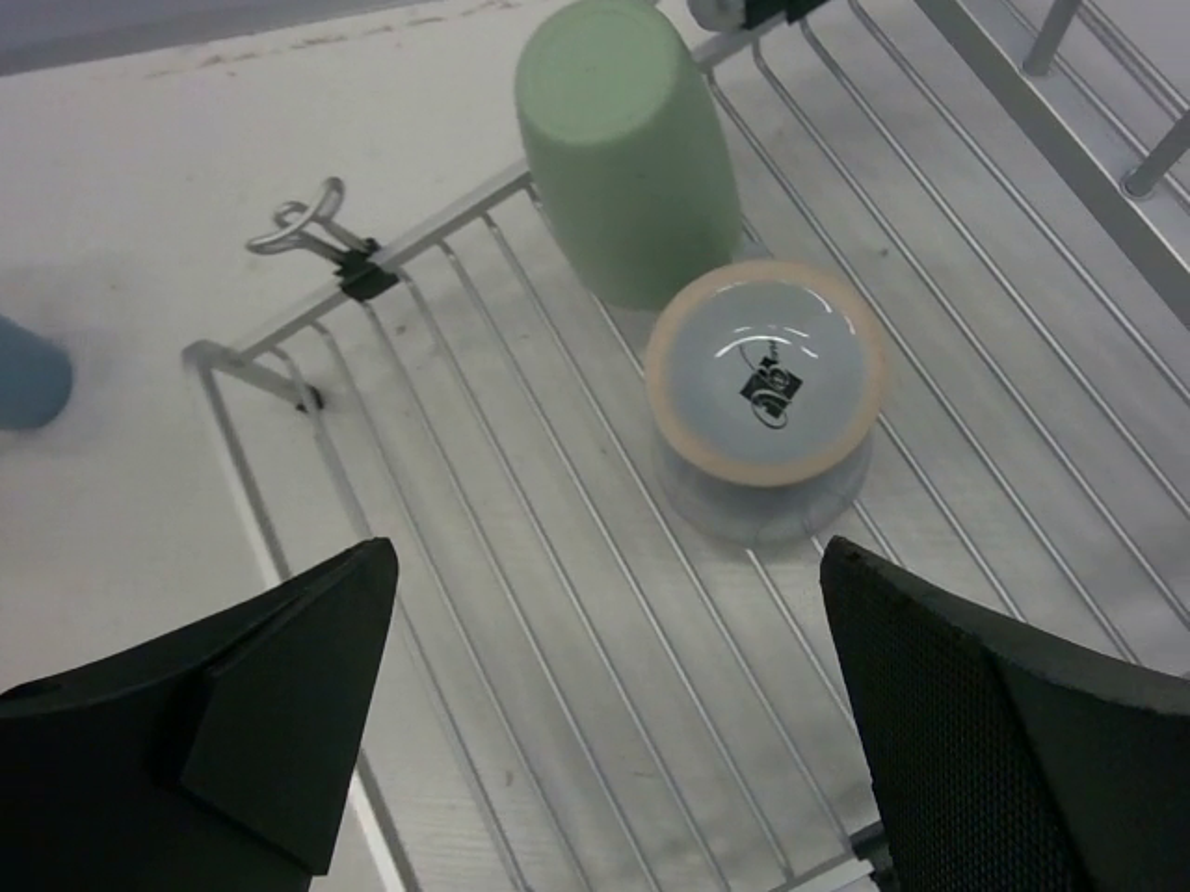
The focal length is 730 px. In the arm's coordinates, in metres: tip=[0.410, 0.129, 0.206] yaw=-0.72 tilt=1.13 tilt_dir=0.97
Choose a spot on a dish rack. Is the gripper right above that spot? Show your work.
Dish rack: at (625, 677)
Spot straight below the gripper: (706, 593)
Offset right in the picture ≈ -0.038 m
Offset up in the picture ≈ -0.037 m
Picture right, in the arm's axes = (cos(yaw), sin(yaw)) = (cos(-0.72), sin(-0.72)) = (0.752, -0.659)
Picture up, in the arm's axes = (-sin(yaw), cos(yaw)) = (0.659, 0.752)
Move = offset right · picture right + offset up · picture up = -0.038 · (0.752, -0.659) + (-0.037) · (0.659, 0.752) = (-0.053, -0.003) m
New position = tip + move = (0.410, 0.129) + (-0.053, -0.003) = (0.357, 0.126) m
Distance to move = √((-0.053)² + (-0.003)²) = 0.053 m
Lined up (within 0.02 m)? 0.053 ≥ 0.02, so no
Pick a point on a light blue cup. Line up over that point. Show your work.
Light blue cup: at (766, 352)
Spot straight below the gripper: (706, 593)
Offset right in the picture ≈ 0.034 m
Offset up in the picture ≈ 0.061 m
Picture right, in the arm's axes = (cos(yaw), sin(yaw)) = (cos(-0.72), sin(-0.72)) = (0.752, -0.659)
Picture up, in the arm's axes = (-sin(yaw), cos(yaw)) = (0.659, 0.752)
Move = offset right · picture right + offset up · picture up = 0.034 · (0.752, -0.659) + 0.061 · (0.659, 0.752) = (0.066, 0.023) m
New position = tip + move = (0.410, 0.129) + (0.066, 0.023) = (0.476, 0.152) m
Distance to move = √(0.066² + 0.023²) = 0.070 m
Lined up before the move (within 0.02 m)? 0.070 ≥ 0.02, so no
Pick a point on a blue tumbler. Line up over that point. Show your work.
Blue tumbler: at (34, 367)
Spot straight below the gripper: (706, 593)
Offset right in the picture ≈ -0.369 m
Offset up in the picture ≈ 0.127 m
Picture right, in the arm's axes = (cos(yaw), sin(yaw)) = (cos(-0.72), sin(-0.72)) = (0.752, -0.659)
Picture up, in the arm's axes = (-sin(yaw), cos(yaw)) = (0.659, 0.752)
Move = offset right · picture right + offset up · picture up = -0.369 · (0.752, -0.659) + 0.127 · (0.659, 0.752) = (-0.194, 0.339) m
New position = tip + move = (0.410, 0.129) + (-0.194, 0.339) = (0.216, 0.468) m
Distance to move = √((-0.194)² + 0.339²) = 0.391 m
Lined up before the move (within 0.02 m)? 0.391 ≥ 0.02, so no
